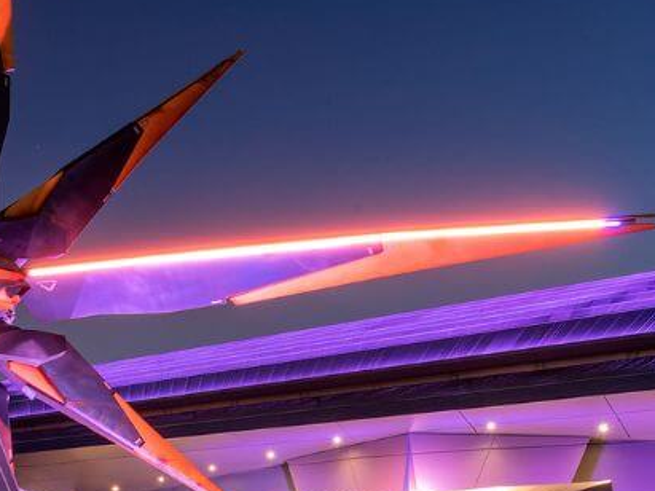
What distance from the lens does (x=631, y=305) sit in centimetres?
3303

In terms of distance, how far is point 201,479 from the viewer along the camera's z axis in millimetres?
27112

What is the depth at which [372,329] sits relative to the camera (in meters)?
42.7

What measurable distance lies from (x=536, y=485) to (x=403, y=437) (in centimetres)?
528

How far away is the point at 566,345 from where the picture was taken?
3310cm

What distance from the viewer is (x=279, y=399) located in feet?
131

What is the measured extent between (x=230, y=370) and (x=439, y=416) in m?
8.05

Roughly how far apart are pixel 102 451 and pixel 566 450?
16.5m

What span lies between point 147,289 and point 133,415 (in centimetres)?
270

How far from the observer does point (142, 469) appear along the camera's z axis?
146 ft

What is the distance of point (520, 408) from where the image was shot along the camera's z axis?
3420cm

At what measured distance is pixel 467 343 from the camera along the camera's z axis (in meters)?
35.4

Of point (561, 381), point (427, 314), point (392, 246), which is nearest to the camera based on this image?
point (392, 246)

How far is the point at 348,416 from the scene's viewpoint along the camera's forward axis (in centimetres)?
3763

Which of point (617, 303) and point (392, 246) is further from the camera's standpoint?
point (617, 303)

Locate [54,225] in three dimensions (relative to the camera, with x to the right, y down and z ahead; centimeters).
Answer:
(-519, -38, 2452)

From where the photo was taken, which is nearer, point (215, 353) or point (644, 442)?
point (644, 442)

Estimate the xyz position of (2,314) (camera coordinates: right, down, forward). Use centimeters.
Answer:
(-664, 142, 2620)

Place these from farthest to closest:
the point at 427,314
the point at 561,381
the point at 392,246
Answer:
the point at 427,314 > the point at 561,381 > the point at 392,246

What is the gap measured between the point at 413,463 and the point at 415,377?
2.89m

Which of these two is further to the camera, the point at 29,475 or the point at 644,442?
the point at 29,475

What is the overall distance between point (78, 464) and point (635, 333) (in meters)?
22.0

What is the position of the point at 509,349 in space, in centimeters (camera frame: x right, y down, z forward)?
(465, 270, 3412)
